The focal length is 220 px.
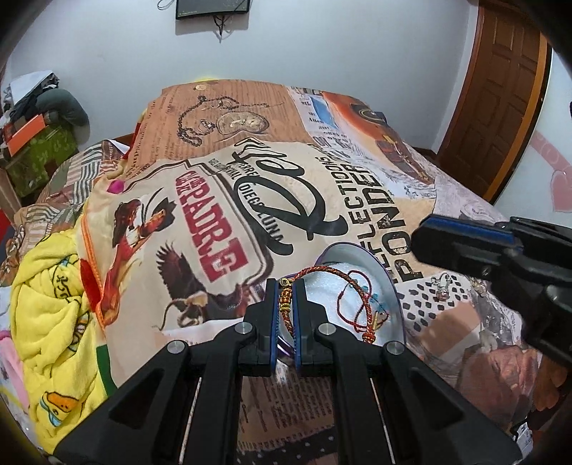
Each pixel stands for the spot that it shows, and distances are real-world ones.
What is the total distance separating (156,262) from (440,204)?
37.7 centimetres

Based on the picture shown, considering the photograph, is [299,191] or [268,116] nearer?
[299,191]

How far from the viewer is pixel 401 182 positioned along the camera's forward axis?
0.983 feet

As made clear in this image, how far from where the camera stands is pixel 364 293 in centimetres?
14.5

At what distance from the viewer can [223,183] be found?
0.23 meters

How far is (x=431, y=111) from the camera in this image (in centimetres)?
148.7

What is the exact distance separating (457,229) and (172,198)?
0.878ft

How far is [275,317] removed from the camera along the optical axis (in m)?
0.09

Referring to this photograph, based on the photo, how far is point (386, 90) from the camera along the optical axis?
1294mm

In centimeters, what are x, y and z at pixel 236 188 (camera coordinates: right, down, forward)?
(-5.4, -4.5, 22.8)

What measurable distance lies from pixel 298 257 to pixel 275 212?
0.05m

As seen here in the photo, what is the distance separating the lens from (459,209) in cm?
28.8

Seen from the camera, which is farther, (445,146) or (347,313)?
(445,146)

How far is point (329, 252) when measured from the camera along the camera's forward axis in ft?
0.55

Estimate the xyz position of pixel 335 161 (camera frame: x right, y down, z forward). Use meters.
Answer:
(0.073, -0.103, 0.311)

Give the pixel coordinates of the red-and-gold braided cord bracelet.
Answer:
(323, 286)

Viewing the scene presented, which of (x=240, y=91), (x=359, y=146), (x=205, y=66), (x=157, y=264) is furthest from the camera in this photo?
(x=205, y=66)

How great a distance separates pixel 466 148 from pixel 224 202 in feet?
7.12
